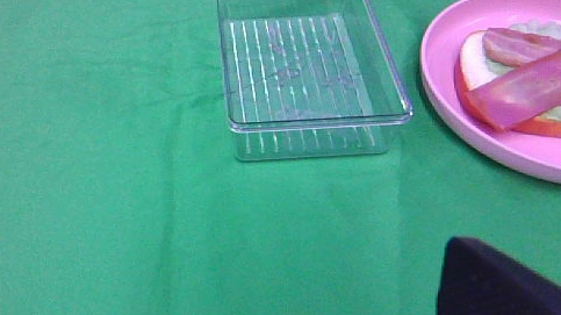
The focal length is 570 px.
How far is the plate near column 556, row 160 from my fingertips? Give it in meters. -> about 0.409 m
